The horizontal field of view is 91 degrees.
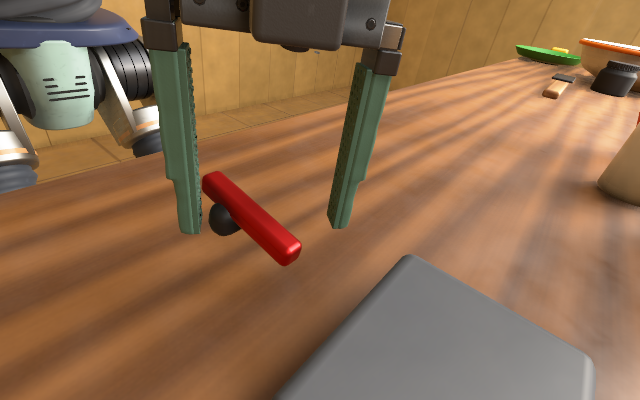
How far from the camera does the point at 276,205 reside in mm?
280

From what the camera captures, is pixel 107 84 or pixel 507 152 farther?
pixel 107 84

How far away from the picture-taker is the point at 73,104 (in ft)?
1.81

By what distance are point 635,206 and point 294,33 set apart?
475 millimetres

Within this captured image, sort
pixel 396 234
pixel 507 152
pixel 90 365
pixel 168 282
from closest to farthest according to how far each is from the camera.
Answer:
pixel 90 365, pixel 168 282, pixel 396 234, pixel 507 152

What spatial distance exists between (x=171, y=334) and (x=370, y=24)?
181mm

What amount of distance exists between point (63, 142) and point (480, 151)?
2135 millimetres

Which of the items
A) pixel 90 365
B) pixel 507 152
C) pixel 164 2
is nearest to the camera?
pixel 164 2

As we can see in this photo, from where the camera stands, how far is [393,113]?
552 millimetres

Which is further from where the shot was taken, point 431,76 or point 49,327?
point 431,76

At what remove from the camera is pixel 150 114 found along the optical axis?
0.62 meters

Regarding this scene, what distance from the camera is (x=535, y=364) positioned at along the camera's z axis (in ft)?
0.45

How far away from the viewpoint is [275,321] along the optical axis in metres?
0.18

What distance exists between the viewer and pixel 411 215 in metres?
0.30

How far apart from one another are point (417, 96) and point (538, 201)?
0.39m

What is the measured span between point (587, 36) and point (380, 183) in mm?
3337

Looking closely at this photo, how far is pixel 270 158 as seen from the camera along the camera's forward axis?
0.35 metres

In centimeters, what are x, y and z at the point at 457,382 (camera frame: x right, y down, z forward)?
(5.4, 7.2, 12.4)

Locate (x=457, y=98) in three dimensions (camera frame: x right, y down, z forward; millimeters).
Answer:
(309, -228, 709)

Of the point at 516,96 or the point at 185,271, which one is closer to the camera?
the point at 185,271

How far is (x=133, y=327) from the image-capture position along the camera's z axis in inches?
6.72

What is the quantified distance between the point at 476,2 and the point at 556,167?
328.0cm

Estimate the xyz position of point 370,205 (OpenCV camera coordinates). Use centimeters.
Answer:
(4.8, 0.5, 30.1)
